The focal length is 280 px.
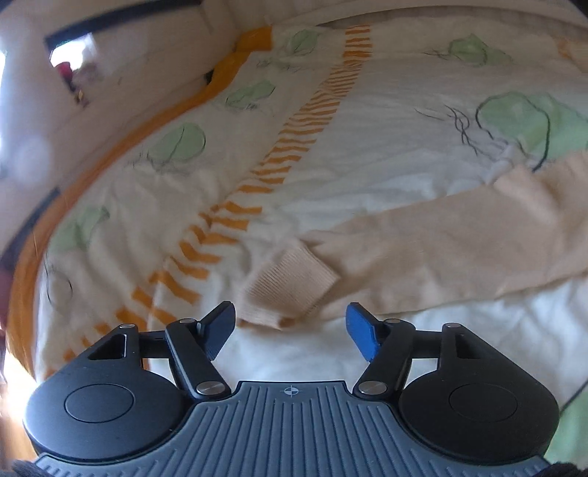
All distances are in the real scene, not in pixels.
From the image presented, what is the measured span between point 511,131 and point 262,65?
71.6 centimetres

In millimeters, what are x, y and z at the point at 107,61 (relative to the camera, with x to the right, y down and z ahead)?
(-535, -535, 524)

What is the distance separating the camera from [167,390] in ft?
0.187

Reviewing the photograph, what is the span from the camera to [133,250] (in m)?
0.297

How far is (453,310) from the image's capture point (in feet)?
0.533

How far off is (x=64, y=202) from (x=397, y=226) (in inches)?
23.51

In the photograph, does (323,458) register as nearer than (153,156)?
Yes

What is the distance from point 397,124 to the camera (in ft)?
1.215

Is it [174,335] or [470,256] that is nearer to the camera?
[174,335]

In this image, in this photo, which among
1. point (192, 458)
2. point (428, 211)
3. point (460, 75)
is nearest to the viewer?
point (192, 458)

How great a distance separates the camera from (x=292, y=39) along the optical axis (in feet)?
2.705

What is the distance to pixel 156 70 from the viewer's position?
66.3 cm

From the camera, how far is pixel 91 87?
497mm

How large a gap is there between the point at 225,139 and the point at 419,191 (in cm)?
36.4

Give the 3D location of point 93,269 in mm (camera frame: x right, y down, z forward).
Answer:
(-232, 29, 260)

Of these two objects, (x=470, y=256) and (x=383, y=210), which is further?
(x=383, y=210)

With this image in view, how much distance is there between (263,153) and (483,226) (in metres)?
0.358

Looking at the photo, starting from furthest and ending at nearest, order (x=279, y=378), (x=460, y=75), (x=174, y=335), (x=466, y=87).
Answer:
(x=460, y=75) → (x=466, y=87) → (x=279, y=378) → (x=174, y=335)

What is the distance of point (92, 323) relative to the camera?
20.7cm

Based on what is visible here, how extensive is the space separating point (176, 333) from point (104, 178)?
46.1 centimetres

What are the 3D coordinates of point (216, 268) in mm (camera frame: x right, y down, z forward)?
(-77, 25, 277)

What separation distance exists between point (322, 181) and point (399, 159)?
0.101 metres

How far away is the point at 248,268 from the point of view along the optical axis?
0.264m
